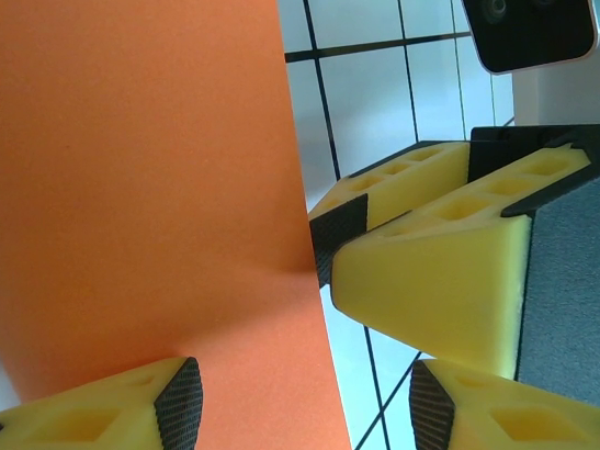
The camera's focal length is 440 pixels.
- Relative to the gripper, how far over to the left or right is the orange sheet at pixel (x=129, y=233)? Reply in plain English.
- Laterally, the orange sheet at pixel (x=129, y=233) lies away from the gripper tips by 32 millimeters left.
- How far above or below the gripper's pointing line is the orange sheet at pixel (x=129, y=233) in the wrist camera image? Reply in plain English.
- In the tool frame, the up-or-down offset from the tool line to the orange sheet at pixel (x=129, y=233) is 35 millimeters up.
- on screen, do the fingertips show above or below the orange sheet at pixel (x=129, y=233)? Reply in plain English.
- In the image, the fingertips are below the orange sheet at pixel (x=129, y=233).
